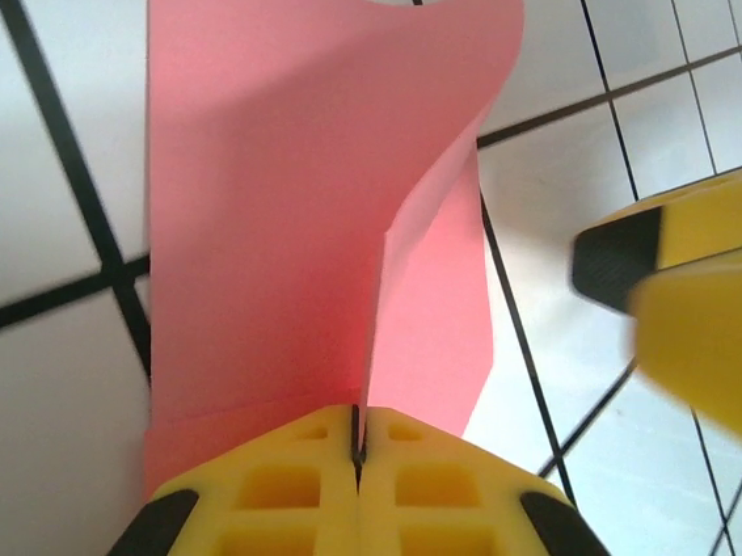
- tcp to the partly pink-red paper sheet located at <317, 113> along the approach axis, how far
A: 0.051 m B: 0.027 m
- A: 0.051 m
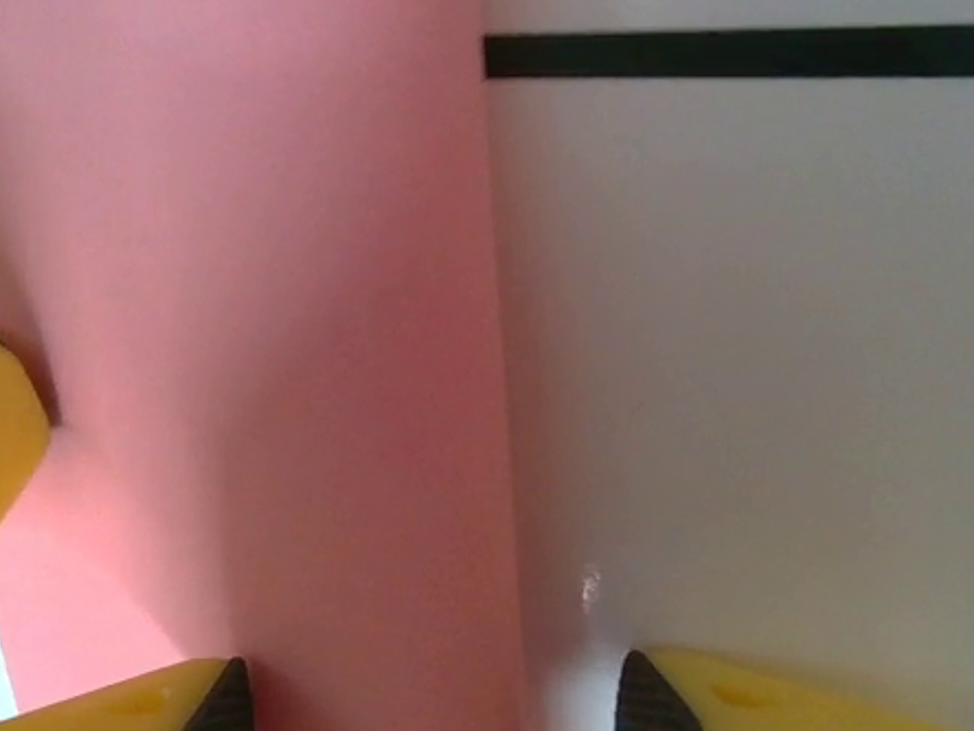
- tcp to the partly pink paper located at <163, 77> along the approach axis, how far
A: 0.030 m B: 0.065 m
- A: 0.030 m
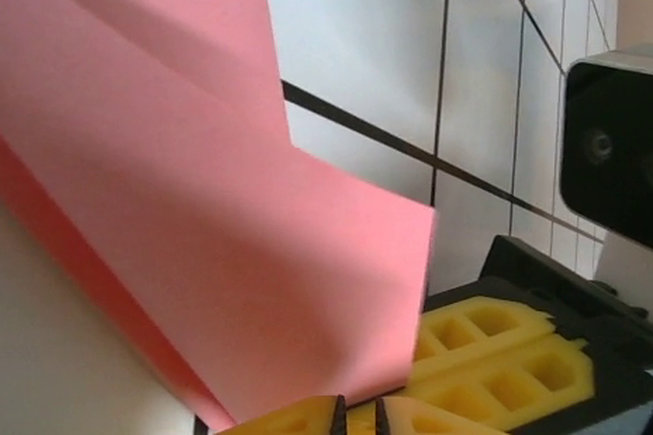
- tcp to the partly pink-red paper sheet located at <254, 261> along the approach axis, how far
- 0.010 m
